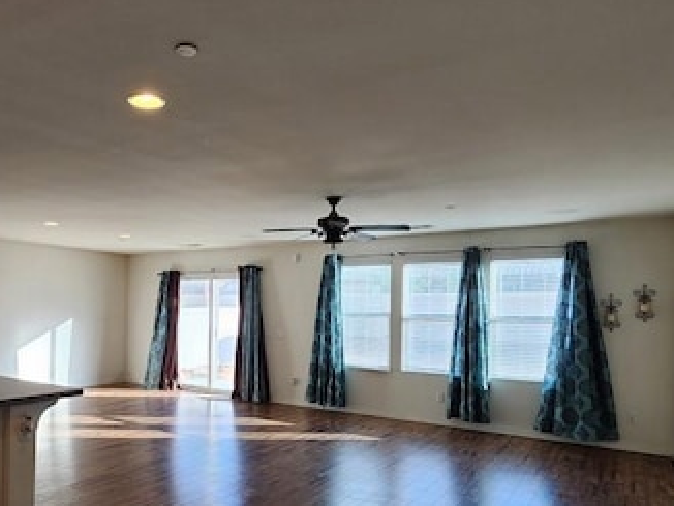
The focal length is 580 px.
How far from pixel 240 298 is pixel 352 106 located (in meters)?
6.13

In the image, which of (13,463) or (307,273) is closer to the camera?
(13,463)

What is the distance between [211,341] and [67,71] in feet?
23.6

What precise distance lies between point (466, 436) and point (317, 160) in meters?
4.22

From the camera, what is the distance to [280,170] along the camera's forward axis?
4.06 m

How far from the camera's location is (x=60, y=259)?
854cm

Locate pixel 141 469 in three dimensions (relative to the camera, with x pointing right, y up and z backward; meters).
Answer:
(-1.64, -1.83, -4.53)

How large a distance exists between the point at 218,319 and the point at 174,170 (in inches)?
216

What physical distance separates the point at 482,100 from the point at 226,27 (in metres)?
1.33

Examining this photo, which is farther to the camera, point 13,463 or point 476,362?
point 476,362

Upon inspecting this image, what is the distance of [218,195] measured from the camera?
480cm

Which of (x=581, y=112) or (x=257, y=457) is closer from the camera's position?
(x=581, y=112)

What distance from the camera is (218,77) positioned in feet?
7.97

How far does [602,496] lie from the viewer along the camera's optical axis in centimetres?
479

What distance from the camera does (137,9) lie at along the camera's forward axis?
1.86 m

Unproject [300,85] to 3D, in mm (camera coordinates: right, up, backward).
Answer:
(-177, 701, -2591)

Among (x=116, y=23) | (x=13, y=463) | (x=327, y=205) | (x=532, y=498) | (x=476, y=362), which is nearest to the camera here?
(x=116, y=23)

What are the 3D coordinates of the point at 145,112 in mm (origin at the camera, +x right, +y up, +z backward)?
(-938, 682, -2792)

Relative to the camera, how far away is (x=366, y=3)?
1956 mm

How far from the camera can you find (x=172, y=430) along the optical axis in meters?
6.16

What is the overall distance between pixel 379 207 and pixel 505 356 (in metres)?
2.69

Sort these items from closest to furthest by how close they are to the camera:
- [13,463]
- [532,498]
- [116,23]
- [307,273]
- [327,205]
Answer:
1. [116,23]
2. [13,463]
3. [532,498]
4. [327,205]
5. [307,273]

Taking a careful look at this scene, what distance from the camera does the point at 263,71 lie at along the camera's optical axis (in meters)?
2.40
